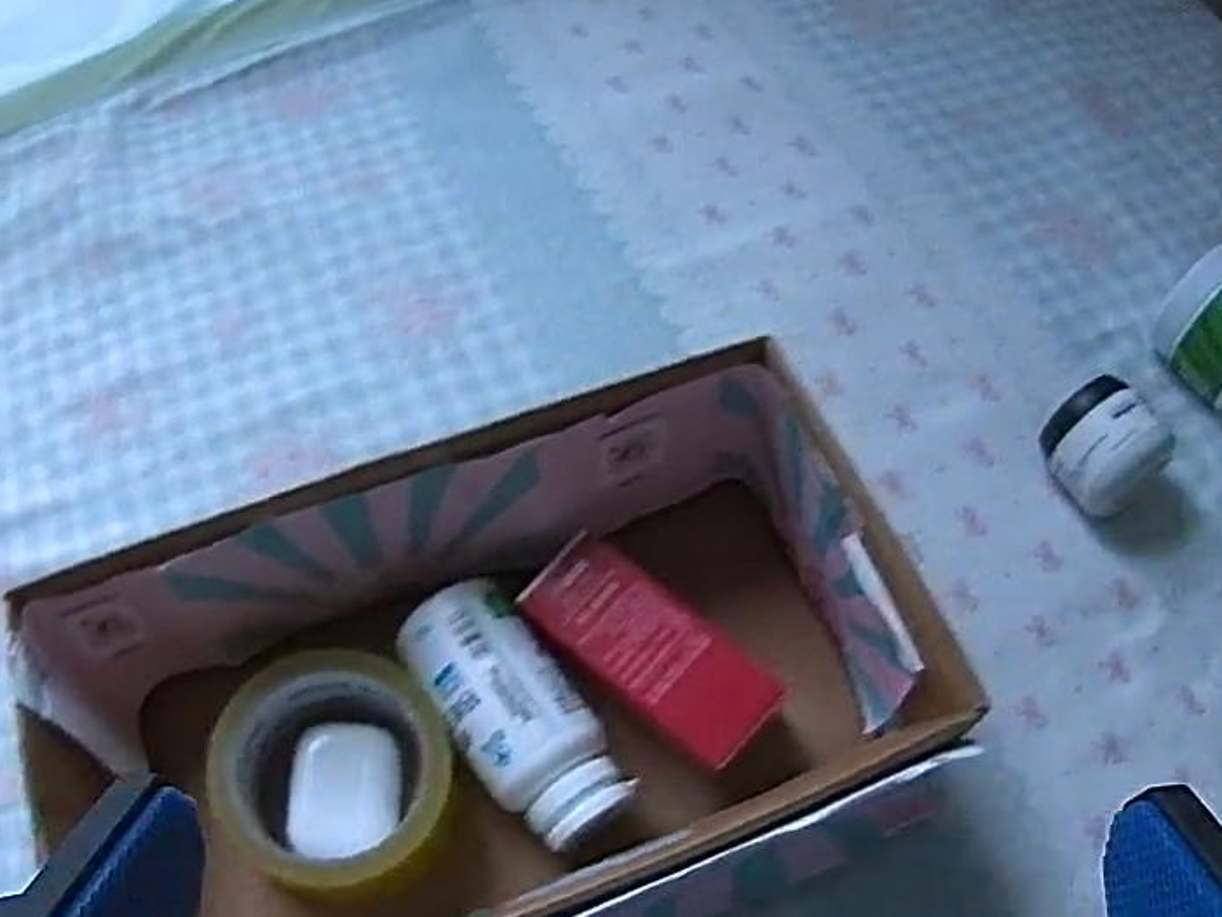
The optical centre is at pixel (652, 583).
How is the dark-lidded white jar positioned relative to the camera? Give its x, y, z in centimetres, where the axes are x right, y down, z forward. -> 19.9, -1.9, 44.9
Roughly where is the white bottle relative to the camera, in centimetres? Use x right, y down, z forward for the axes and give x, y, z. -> -5.4, 8.4, 38.9
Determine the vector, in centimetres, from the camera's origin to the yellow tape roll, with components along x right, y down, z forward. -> -12.9, 11.5, 40.3
